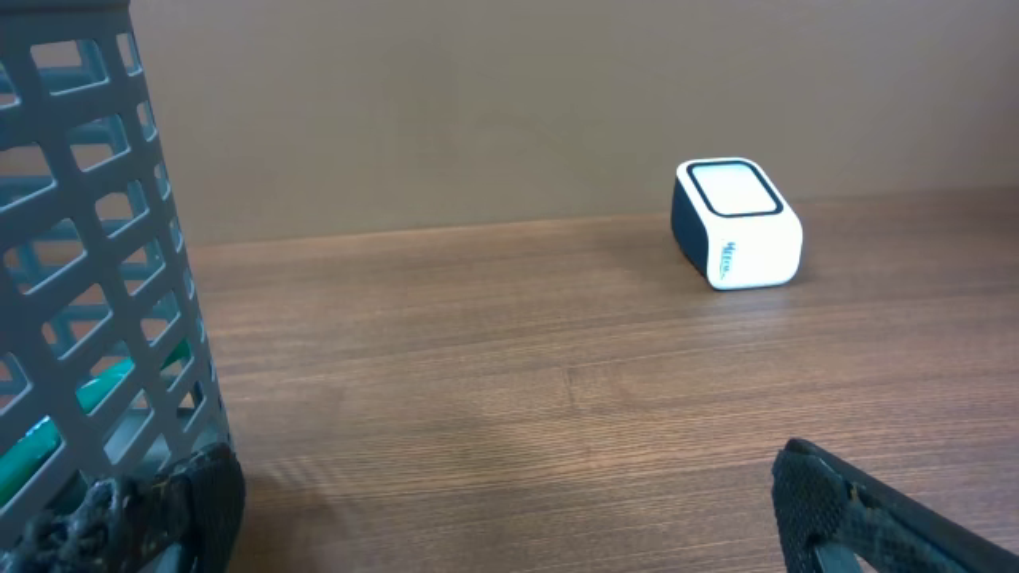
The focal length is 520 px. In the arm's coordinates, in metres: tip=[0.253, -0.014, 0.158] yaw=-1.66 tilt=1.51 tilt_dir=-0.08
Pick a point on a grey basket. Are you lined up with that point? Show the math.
Grey basket: at (112, 312)
Where the gripper would land, going straight down: below the image
Gap right in the image ≈ -0.148 m
Gap up in the image ≈ 0.093 m
Image right, in the arm's axes = (cos(yaw), sin(yaw)) = (cos(-1.66), sin(-1.66)) = (-0.089, -0.996)
Image up, in the arm's axes = (-sin(yaw), cos(yaw)) = (0.996, -0.089)
Move = gap right × image right + gap up × image up = -0.148 × (-0.089, -0.996) + 0.093 × (0.996, -0.089) = (0.106, 0.139) m
New position = tip + move = (0.253, -0.014) + (0.106, 0.139) = (0.359, 0.125) m
Length of the move = √(0.106² + 0.139²) = 0.175 m
Lined up (within 0.02 m)? 0.175 ≥ 0.02, so no
